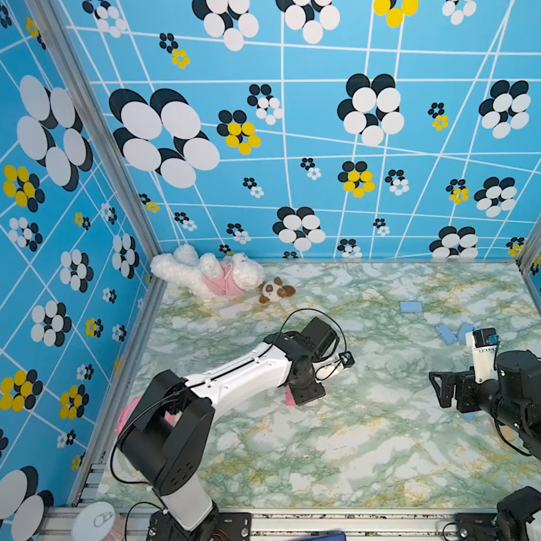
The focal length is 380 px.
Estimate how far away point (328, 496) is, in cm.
80.0
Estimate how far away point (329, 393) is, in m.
0.944
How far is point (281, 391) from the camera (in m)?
0.945
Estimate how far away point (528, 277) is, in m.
1.251
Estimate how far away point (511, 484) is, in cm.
81.1
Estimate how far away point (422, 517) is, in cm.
78.5
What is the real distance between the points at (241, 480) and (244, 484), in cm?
1.1
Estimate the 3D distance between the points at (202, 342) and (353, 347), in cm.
41.2
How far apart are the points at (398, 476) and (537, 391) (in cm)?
40.1
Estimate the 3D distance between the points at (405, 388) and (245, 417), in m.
0.400
